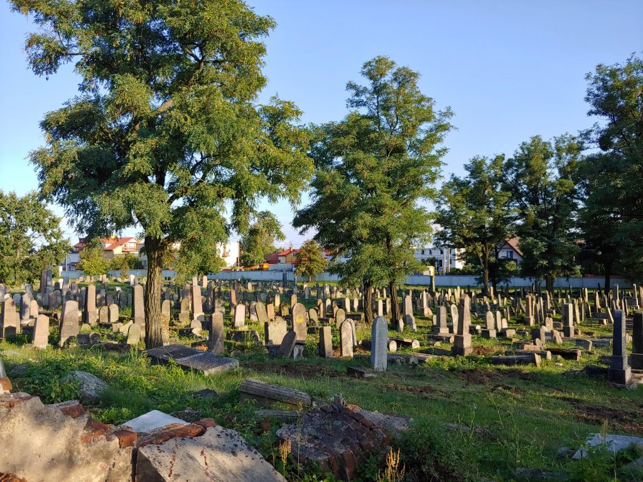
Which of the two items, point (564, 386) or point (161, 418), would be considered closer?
point (161, 418)

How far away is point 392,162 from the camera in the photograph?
2075 centimetres

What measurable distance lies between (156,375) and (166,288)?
26.2m

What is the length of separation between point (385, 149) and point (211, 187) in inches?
442

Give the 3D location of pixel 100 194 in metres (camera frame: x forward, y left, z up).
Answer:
(11.51, 5.28, 1.10)

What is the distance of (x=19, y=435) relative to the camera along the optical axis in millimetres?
4250

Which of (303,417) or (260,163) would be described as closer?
(303,417)

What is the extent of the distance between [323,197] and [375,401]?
526 inches

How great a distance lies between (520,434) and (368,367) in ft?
20.4

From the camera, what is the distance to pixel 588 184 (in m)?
36.7

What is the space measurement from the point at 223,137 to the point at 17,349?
8.14 m

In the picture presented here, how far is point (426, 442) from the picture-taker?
5082mm

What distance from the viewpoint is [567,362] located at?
14016 mm

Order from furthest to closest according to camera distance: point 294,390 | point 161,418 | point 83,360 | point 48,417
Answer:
point 83,360
point 294,390
point 161,418
point 48,417

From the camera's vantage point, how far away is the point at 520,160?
126ft

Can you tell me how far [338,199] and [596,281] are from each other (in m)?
43.2

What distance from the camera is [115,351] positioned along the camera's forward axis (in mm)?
13156

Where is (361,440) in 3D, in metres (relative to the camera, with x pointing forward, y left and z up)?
(5.11, -0.42, -2.13)

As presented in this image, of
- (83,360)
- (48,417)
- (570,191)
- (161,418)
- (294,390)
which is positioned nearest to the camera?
(48,417)

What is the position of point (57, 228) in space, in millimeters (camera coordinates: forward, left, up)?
(40938, 22469, 1095)

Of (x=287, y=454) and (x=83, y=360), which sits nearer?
(x=287, y=454)

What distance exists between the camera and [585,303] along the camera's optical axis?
2736 cm

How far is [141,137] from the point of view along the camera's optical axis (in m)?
12.2
